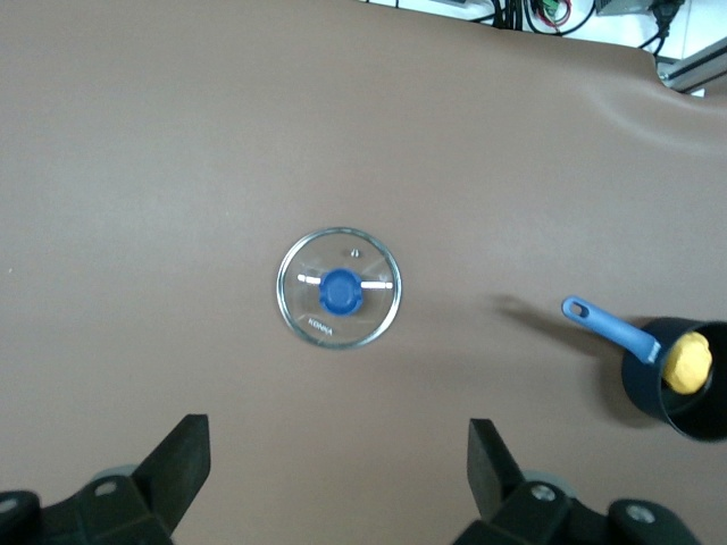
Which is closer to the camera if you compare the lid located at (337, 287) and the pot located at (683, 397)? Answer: the lid
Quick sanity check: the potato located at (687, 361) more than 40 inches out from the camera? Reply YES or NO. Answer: NO
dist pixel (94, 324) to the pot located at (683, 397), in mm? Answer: approximately 867 millimetres
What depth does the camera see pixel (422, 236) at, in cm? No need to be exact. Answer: approximately 64 centimetres
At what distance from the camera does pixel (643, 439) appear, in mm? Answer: approximately 682 millimetres
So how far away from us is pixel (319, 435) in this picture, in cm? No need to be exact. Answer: approximately 63 centimetres
